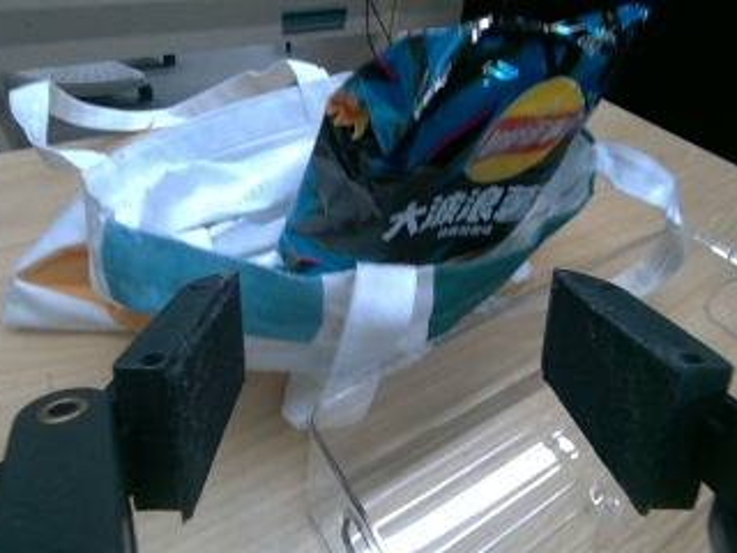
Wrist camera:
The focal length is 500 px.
Where along the depth axis is the tote at [190, 197], counting from the camera?
Answer:
33.4 centimeters
does the spot at [33, 28] exceed 50 centimeters in distance from the camera
Answer:
yes
Is it the spot at [415, 316] or the spot at [625, 162] that's farther from the camera?
Answer:
the spot at [625, 162]
Please report the distance between the lens and the spot at [602, 328].
Answer:
8.5 centimeters
Estimate the distance between the camera and the spot at [337, 452].
Answer:
25.2 centimeters
Tell me how far into the scene the spot at [682, 183] sits, measured from the camera.
Answer:
50.2 centimeters
Estimate depth: the spot at [528, 100].
Answer:
20.3 centimeters
